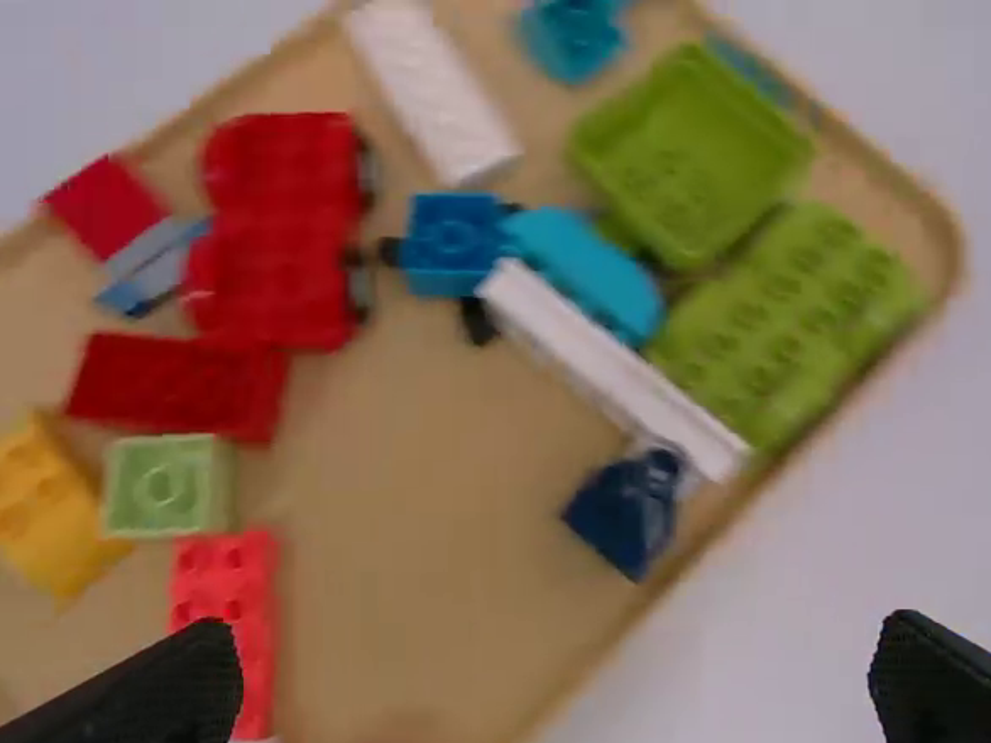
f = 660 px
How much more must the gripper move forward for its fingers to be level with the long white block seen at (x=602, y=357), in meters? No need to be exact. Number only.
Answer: 0.13
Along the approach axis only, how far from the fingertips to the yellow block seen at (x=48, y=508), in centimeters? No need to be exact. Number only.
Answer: 11
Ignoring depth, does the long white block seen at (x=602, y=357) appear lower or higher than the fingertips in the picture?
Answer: higher
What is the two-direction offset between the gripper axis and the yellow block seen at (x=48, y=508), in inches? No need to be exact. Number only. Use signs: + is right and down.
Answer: [-7, 2]
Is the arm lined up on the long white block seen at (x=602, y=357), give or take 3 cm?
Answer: yes
